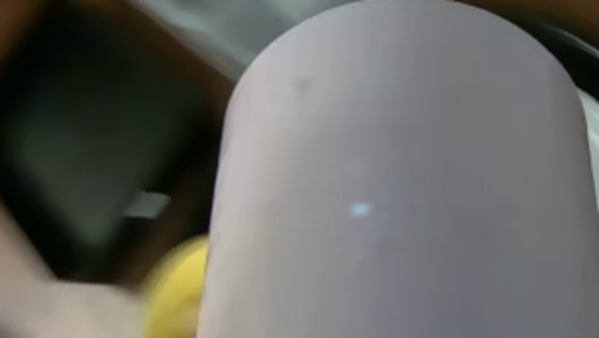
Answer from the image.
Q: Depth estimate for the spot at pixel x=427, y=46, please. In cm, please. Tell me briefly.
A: 9.2cm.
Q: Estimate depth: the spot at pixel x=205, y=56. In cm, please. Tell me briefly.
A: About 58.3cm from the camera.
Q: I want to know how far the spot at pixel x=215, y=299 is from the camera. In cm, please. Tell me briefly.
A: Looks like 8.6cm.
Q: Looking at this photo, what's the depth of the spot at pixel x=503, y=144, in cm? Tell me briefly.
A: Maybe 8.4cm.
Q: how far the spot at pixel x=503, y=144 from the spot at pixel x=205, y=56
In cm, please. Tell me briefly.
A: Around 51.9cm, point to point.
